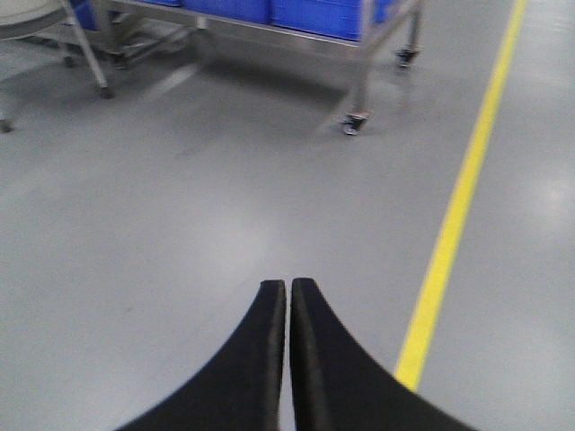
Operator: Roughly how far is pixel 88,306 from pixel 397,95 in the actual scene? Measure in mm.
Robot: I get 1650 mm.
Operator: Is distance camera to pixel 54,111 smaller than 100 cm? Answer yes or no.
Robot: no
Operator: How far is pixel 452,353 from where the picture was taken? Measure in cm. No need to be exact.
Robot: Close to 117 cm.
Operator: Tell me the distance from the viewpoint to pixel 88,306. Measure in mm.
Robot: 1301 mm from the camera.
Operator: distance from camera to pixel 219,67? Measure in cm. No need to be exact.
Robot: I'd say 247 cm.
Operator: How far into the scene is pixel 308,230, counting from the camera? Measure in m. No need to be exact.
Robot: I'd say 1.51 m.
